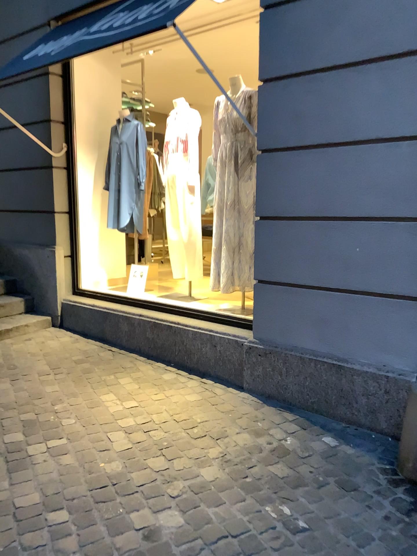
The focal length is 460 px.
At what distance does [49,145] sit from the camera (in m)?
4.18

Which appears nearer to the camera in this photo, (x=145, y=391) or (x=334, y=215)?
(x=334, y=215)

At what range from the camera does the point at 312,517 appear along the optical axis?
1.85 m

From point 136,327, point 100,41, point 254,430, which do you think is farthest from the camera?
point 136,327

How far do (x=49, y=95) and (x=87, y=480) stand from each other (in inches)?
135

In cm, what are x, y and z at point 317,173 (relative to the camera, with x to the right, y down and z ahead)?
(63, -56, 265)

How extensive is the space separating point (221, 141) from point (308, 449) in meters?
2.25

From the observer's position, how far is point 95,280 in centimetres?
471

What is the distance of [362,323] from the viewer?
101 inches

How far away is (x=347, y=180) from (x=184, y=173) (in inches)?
68.9

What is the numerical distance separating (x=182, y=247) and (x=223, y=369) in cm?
127

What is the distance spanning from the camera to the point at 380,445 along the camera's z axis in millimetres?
2369

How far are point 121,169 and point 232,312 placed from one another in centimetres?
182

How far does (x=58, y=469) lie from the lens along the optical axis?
2.12 m

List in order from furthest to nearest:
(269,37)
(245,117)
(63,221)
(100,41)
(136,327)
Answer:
1. (63,221)
2. (136,327)
3. (245,117)
4. (100,41)
5. (269,37)

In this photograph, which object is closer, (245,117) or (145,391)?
(145,391)

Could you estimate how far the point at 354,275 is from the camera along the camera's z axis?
2.57 meters

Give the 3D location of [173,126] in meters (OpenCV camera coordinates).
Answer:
(-0.29, -1.23, 3.91)

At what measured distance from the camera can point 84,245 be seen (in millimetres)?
4531

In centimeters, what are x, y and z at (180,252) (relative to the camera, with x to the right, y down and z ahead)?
(-24, -18, 407)

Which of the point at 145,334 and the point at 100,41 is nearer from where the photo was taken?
the point at 100,41

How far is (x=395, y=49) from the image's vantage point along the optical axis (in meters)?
2.31

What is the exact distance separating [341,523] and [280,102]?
220cm
